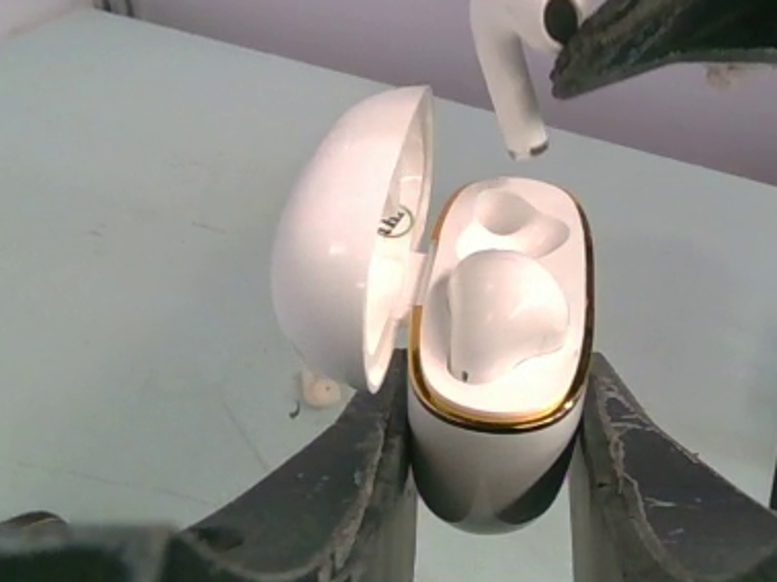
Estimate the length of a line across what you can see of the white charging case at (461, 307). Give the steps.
True size ≈ 4.7 cm
Opposite edges: (320, 143), (572, 435)
Size in pixels = √((572 − 320)² + (435 − 143)²) = 386 px
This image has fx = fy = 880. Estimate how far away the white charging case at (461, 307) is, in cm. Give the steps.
Distance = focal length × true size / size in pixels = 880 × 4.7 / 386 = 10.7 cm
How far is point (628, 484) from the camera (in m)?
0.089
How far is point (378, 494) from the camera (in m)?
0.088
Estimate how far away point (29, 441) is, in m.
0.440
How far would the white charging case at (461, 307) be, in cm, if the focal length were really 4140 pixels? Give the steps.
Distance = focal length × true size / size in pixels = 4140 × 4.7 / 386 = 50.4 cm
